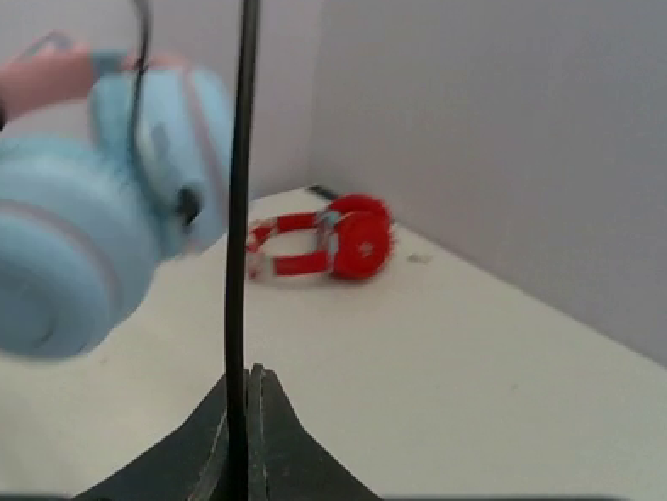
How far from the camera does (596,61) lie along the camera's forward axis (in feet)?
2.359

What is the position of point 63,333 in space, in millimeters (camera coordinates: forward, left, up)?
(220, 93, -28)

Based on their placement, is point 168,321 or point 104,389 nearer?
point 104,389

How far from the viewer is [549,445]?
595 mm

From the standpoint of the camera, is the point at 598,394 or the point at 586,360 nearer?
the point at 598,394

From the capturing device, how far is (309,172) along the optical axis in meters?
1.111

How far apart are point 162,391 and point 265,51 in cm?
54.9

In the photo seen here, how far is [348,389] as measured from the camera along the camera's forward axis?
2.083ft

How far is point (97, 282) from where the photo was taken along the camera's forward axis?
0.702 feet

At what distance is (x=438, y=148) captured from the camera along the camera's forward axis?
0.901m

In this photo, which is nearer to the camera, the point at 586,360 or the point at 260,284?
the point at 586,360

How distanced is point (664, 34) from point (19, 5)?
2.158ft

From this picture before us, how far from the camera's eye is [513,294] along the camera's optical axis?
83.0cm

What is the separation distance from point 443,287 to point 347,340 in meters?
0.176

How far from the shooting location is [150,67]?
0.270m

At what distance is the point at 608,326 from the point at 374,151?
0.405m

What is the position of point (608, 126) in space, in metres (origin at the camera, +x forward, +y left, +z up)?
(0.724, -0.283, 0.127)
